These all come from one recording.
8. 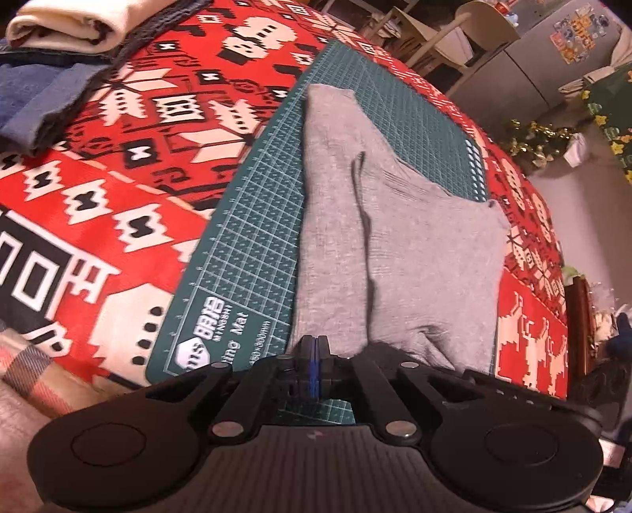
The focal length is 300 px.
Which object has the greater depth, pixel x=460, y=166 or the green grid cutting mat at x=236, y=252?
pixel x=460, y=166

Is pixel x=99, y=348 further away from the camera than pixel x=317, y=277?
no

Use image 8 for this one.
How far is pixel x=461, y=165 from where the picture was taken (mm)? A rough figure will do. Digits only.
351

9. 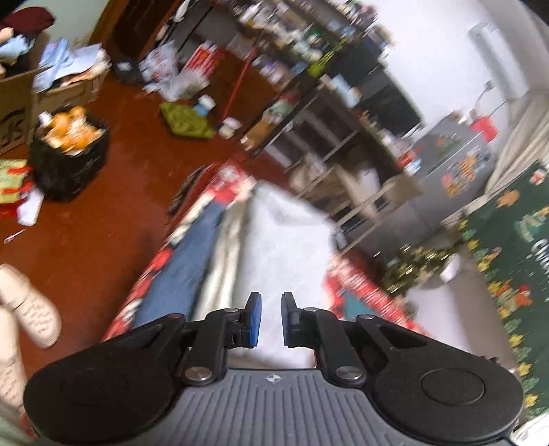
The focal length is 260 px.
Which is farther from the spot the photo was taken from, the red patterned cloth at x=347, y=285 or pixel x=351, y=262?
pixel x=351, y=262

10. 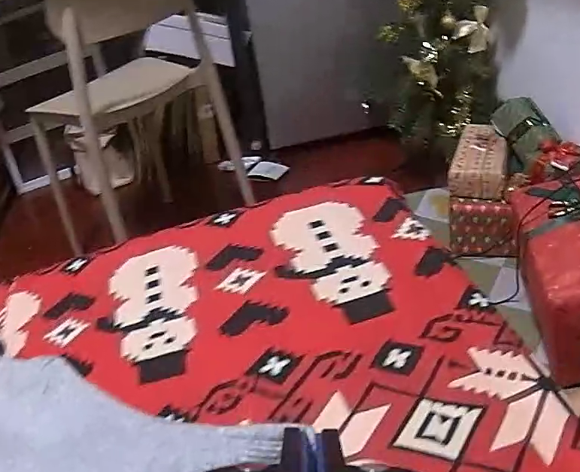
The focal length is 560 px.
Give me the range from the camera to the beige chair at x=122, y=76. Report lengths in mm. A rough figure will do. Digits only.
1262

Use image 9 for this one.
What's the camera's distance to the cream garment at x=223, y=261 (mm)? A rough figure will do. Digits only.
251

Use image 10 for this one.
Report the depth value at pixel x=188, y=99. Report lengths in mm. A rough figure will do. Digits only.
1684

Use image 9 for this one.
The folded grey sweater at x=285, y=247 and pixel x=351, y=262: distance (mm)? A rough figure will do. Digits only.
1732

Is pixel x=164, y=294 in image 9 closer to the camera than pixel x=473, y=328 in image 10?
yes

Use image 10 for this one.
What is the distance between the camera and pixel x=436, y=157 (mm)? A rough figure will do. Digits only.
1552

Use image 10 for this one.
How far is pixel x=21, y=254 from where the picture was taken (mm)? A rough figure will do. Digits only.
1524

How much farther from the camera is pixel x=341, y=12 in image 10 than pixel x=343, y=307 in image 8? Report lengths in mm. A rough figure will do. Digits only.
1368

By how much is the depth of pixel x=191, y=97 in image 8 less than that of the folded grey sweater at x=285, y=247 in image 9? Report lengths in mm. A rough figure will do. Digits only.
77

